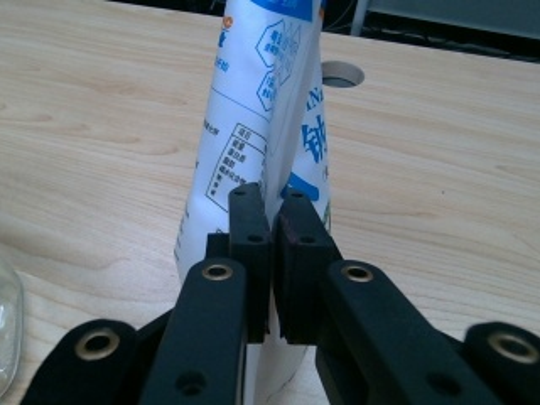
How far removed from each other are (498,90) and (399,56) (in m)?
0.093

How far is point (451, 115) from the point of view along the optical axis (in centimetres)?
30.9

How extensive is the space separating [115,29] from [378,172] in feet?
1.100

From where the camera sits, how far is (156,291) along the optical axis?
0.190m

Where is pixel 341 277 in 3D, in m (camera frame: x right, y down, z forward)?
(0.014, 0.015, 0.073)

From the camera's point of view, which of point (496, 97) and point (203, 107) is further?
point (496, 97)

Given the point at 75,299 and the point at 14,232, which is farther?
the point at 14,232

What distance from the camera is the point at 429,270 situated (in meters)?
0.210

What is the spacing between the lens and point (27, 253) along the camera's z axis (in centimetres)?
20.0

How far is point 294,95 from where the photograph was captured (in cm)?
9.8

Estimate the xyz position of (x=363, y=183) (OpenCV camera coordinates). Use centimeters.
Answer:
(6.2, -1.3, 25.2)

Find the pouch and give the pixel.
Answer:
[259, 127]

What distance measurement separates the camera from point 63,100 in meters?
0.303

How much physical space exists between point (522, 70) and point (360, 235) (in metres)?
0.269

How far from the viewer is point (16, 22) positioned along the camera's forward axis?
40.6 centimetres

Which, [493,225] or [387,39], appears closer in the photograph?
[493,225]

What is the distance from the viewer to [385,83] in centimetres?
33.9

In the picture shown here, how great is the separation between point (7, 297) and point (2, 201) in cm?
7.7
